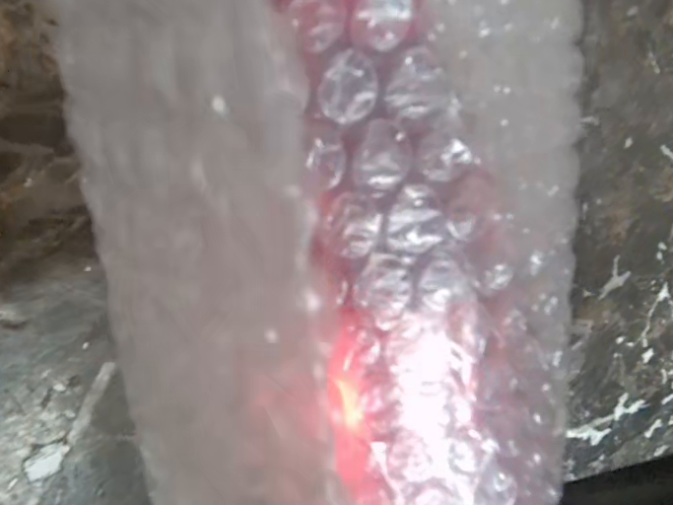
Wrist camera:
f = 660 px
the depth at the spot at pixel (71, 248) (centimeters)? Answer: 13.0 centimeters
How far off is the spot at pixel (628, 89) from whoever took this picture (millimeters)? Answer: 203 millimeters
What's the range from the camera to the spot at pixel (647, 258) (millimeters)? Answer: 228 millimeters
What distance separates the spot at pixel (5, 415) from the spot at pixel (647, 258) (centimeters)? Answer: 19.7 centimeters
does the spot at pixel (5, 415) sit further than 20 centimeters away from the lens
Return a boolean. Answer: false
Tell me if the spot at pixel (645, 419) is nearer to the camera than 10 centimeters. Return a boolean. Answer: false
